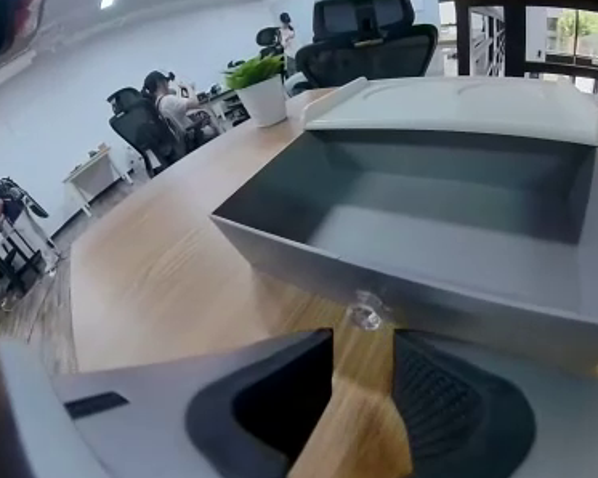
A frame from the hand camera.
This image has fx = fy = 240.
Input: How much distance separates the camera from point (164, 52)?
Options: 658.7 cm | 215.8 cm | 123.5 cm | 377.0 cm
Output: 377.0 cm
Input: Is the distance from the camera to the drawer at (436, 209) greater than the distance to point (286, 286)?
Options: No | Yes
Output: No
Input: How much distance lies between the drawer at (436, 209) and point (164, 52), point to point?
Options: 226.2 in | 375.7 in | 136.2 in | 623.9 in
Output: 226.2 in
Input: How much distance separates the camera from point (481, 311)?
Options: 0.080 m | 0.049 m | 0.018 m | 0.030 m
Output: 0.080 m
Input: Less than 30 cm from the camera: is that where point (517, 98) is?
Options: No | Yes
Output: Yes
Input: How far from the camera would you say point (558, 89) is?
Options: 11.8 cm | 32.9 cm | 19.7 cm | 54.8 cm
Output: 11.8 cm
